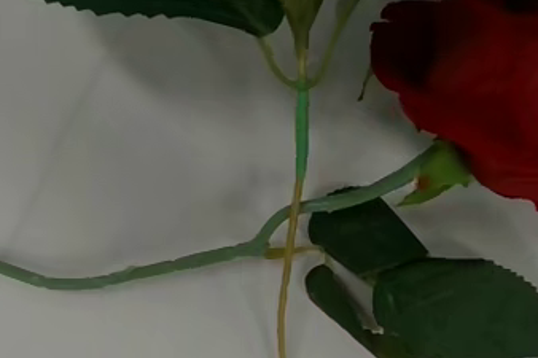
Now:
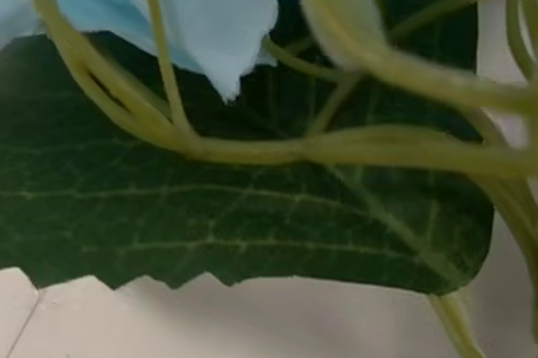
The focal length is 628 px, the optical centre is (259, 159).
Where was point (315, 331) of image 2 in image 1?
[231, 110]
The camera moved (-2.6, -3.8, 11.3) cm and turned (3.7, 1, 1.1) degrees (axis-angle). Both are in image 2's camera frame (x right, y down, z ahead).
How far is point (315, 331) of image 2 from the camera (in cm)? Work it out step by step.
In image 1: (231, 110)
Lens distortion: small
Corrected for the turn = (231, 110) rotated by (-3.7, -1, -1.1) degrees = (220, 151)
Disparity in y = 151 - 331 = -180 px
Pixels from centre = 151 - 159 = -8 px
Depth = (focal length * move down - pixels from centre * move ahead) / disparity = (628 * (-3.8) - (-8) * 11.3) / (-180) = (-2386.4 - (-90.4)) / (-180) = -2296 / (-180) = 12.8 cm
